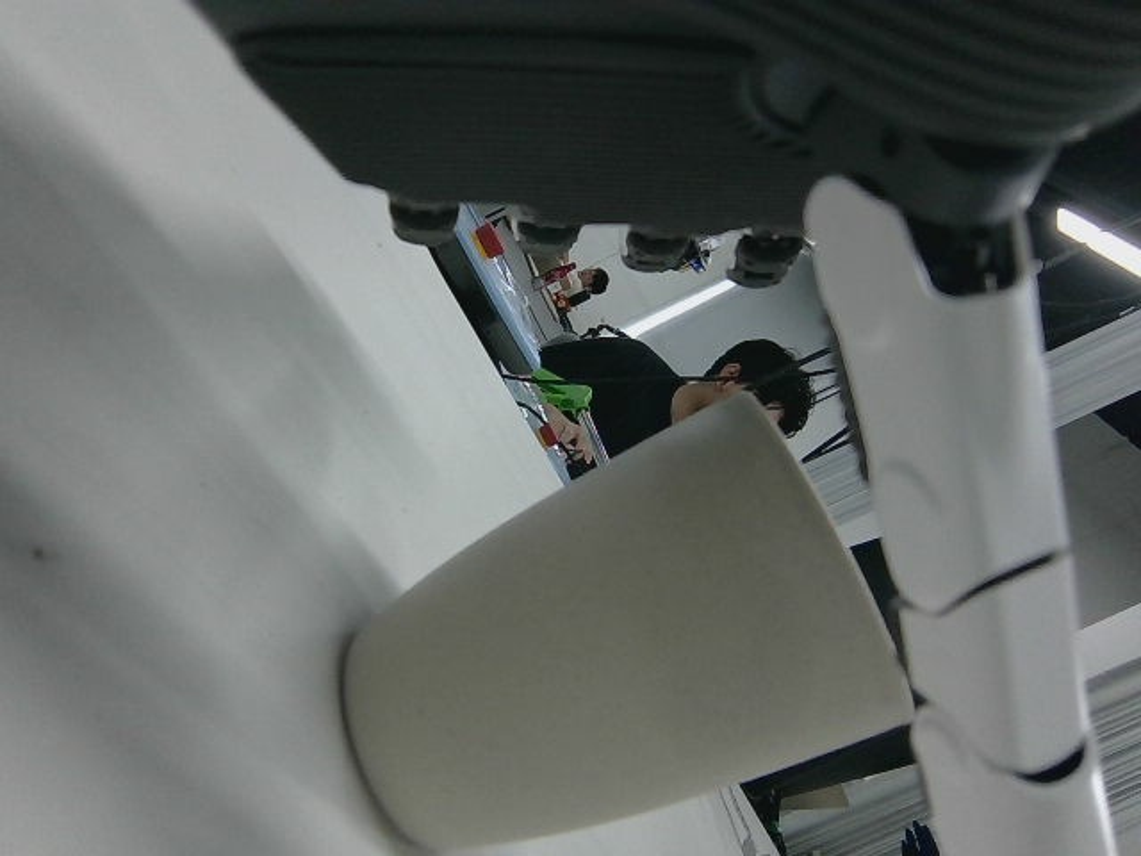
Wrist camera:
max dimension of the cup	11 centimeters.
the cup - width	6 centimeters.
